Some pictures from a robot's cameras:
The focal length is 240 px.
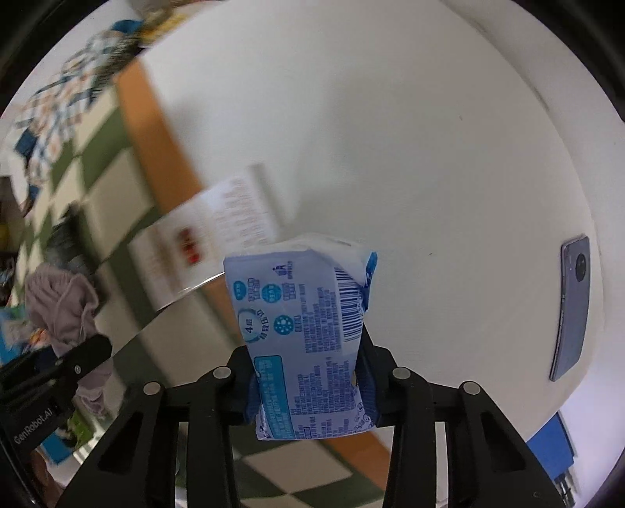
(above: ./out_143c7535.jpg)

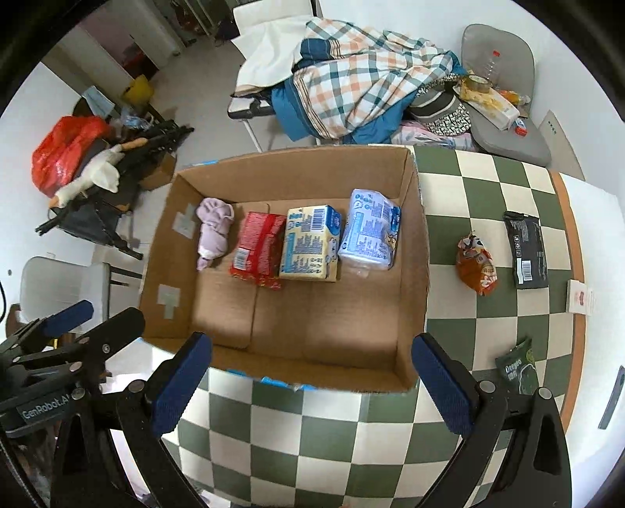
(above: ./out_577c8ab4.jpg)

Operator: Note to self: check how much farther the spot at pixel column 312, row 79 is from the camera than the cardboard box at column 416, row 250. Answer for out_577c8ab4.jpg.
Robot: 0.442m farther.
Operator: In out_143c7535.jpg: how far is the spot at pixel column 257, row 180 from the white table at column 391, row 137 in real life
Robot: Roughly 0.092m.
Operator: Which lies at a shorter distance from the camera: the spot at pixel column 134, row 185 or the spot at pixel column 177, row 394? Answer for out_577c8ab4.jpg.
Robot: The spot at pixel column 177, row 394 is closer.
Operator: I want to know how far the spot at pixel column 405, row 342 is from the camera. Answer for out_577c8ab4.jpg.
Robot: Estimated at 0.233m.
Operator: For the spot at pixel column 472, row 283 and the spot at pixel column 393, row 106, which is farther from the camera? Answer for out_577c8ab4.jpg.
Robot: My answer is the spot at pixel column 393, row 106.
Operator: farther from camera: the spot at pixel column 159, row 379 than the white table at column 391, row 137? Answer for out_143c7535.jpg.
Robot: Yep.
